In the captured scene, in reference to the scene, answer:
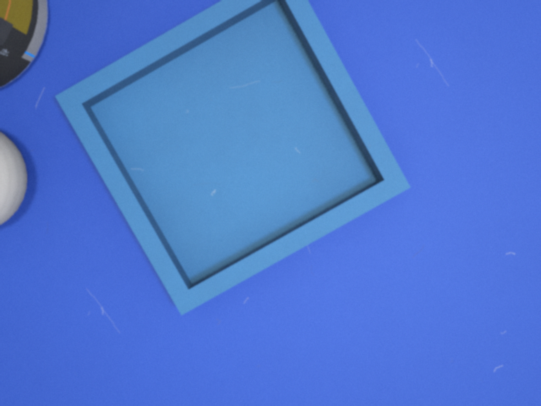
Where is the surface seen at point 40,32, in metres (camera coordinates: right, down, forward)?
(-0.089, -0.066, 0.205)

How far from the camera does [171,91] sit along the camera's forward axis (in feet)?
0.692

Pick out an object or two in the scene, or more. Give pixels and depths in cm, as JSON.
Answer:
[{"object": "tray", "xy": [232, 143], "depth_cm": 21.2}]

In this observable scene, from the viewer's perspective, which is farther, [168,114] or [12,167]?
[168,114]

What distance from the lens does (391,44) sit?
0.698 ft

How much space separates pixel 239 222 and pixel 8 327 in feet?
0.345

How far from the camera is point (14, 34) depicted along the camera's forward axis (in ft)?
0.618

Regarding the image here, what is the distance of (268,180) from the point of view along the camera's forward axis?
0.697ft

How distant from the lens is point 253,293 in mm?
218

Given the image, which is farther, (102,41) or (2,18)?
(102,41)

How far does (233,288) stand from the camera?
0.218 m

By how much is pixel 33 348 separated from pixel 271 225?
0.111 meters

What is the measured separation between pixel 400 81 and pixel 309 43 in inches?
1.63

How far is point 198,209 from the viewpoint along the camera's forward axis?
21.3 centimetres

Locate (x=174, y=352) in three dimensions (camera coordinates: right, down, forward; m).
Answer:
(-0.040, 0.062, 0.219)

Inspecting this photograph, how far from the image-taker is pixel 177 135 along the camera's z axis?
212 millimetres

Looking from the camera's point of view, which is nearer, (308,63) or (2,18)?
(2,18)

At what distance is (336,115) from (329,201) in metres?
0.034
